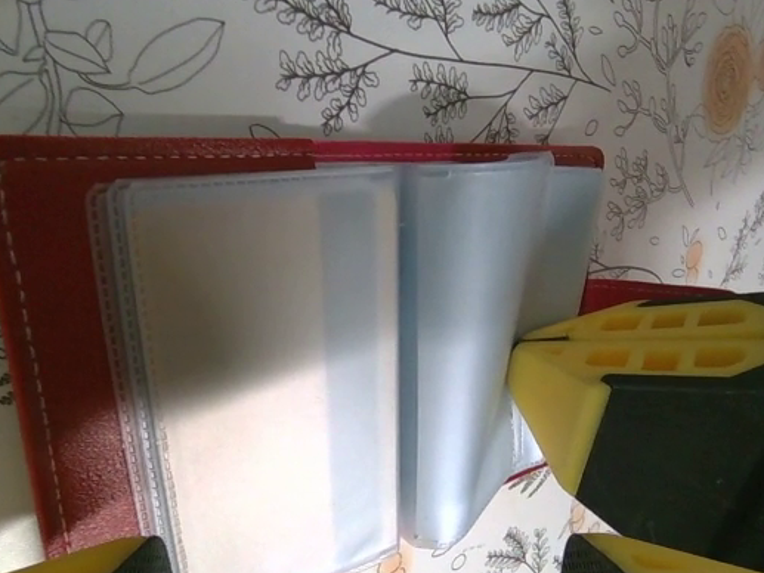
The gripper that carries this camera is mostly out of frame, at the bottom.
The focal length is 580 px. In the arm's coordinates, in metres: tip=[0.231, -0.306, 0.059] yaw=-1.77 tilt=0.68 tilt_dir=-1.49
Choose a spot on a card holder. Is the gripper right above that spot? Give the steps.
Card holder: at (48, 365)
Spot straight below the gripper: (264, 482)
Error right in the picture ≈ -0.036 m
Error up in the picture ≈ 0.032 m
Picture right, in the arm's axes = (cos(yaw), sin(yaw)) = (cos(-1.77), sin(-1.77)) = (-0.198, -0.980)
Picture up, in the arm's axes = (-sin(yaw), cos(yaw)) = (0.980, -0.198)
Move = error right × picture right + error up × picture up = -0.036 × (-0.198, -0.980) + 0.032 × (0.980, -0.198) = (0.038, 0.029) m
New position = tip + move = (0.231, -0.306) + (0.038, 0.029) = (0.269, -0.277) m
Length of the move = √(0.038² + 0.029²) = 0.048 m
Lined up (within 0.02 m)? 0.048 ≥ 0.02, so no
